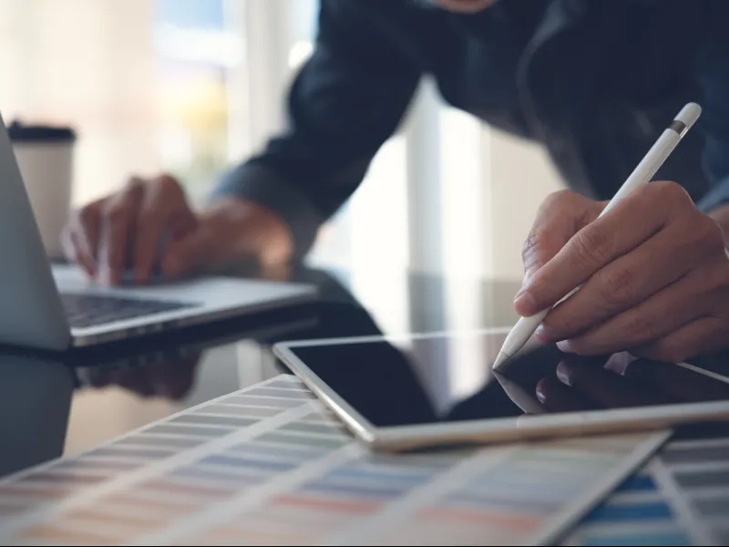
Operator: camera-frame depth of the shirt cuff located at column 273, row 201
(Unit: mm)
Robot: around 1105 millimetres
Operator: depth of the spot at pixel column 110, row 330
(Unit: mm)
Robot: around 703 millimetres
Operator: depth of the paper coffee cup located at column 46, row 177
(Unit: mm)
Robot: around 1086 millimetres
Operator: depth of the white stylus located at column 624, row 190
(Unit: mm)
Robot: around 654 millimetres
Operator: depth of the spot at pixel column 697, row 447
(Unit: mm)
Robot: around 534 millimetres
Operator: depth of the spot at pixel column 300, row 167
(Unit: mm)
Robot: around 1167 millimetres
